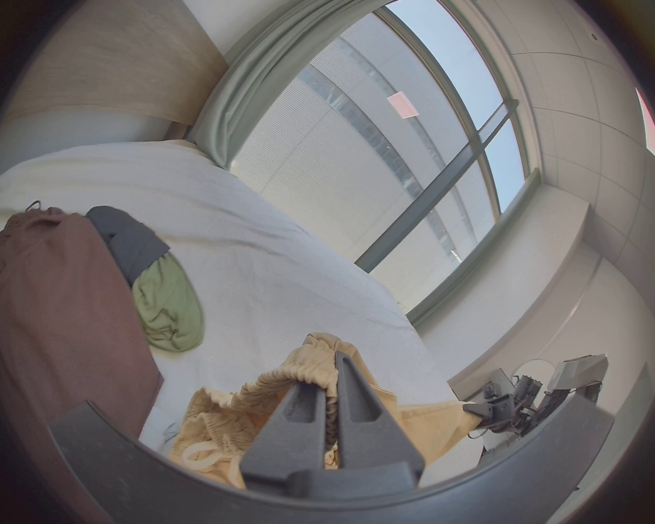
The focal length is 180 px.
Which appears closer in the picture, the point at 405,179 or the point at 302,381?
the point at 302,381

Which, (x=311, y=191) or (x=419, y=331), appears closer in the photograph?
(x=311, y=191)

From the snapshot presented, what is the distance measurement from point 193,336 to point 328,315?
384mm

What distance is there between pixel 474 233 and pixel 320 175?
5.968ft

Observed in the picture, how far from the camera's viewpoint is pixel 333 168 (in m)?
1.12

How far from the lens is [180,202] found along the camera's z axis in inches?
14.37

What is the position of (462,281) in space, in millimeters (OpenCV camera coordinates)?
(1505, 216, 1669)

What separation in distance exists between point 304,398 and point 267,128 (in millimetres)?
1243

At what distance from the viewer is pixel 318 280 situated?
0.67 m

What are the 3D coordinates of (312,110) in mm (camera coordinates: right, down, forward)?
(-93, -944, 886)

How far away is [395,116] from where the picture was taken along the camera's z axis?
3.276ft

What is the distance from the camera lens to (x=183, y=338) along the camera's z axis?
0.588 feet

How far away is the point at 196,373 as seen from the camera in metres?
0.17

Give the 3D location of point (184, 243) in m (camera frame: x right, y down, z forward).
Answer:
(-0.296, -0.040, 0.302)

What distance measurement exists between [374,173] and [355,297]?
37.31 inches

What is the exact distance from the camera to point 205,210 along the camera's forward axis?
1.423ft

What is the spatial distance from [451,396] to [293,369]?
1.14 metres

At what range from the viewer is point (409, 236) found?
1459 mm

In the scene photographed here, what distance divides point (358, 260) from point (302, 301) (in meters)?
1.16

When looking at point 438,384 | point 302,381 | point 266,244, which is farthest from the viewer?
point 438,384

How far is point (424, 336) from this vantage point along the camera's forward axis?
5.769 ft

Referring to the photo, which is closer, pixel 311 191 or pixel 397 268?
pixel 311 191

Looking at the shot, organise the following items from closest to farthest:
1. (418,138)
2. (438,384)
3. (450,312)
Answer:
(438,384), (418,138), (450,312)
